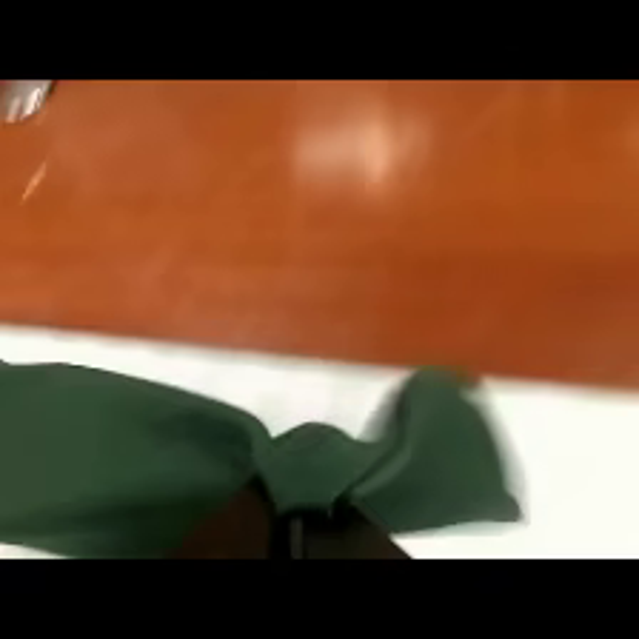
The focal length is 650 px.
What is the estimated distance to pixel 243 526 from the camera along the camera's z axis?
0.146m

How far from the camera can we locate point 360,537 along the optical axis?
140 millimetres
